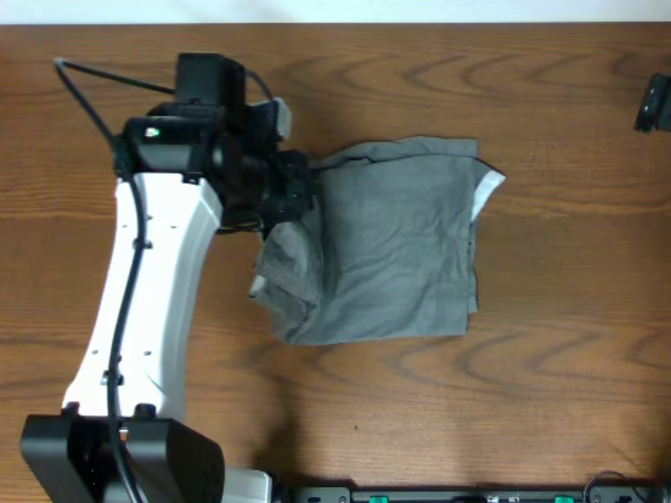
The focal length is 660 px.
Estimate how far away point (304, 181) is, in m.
0.658
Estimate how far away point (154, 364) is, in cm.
42.2
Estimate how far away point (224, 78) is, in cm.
57.3
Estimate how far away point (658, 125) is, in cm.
74.1
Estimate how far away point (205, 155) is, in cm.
48.7
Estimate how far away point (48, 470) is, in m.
0.404
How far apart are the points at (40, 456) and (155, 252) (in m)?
0.144
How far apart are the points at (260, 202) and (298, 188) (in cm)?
4.4
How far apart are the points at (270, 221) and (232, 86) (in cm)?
14.8
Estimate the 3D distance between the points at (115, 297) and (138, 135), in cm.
13.1
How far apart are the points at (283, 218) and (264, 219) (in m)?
0.021
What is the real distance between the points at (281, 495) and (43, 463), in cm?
34.8
